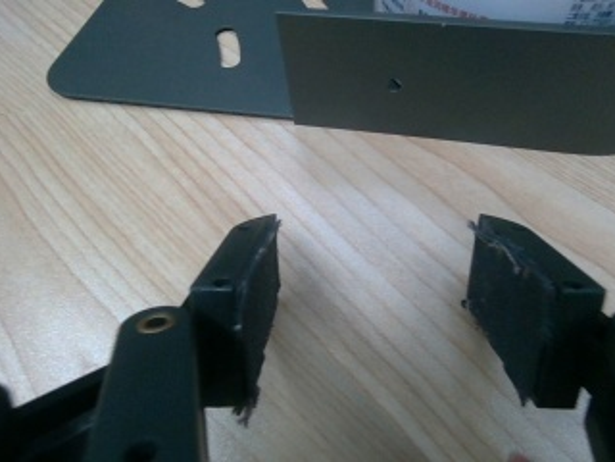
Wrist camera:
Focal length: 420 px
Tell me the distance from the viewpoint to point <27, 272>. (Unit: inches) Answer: 4.9 inches
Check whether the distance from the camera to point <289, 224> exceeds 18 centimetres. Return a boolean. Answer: false
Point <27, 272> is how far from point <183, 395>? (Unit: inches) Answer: 3.8 inches
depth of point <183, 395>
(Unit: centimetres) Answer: 5.3 centimetres
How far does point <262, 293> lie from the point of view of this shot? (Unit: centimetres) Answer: 8.2 centimetres
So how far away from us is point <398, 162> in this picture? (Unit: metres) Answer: 0.130 metres
